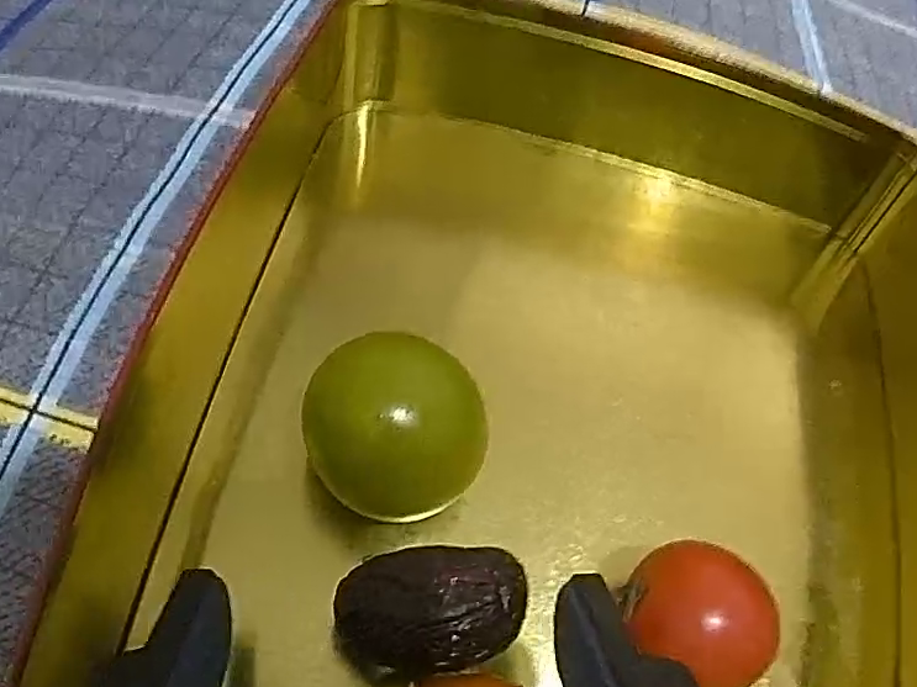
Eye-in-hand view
Give the horizontal direction the red tomato located at (696, 604) has to move in to be centred in the image.
Answer:
left
What horizontal direction, left or right, takes the dark wrinkled fruit located at (416, 611) to the red tomato located at (696, 604) in this picture?
Answer:
right
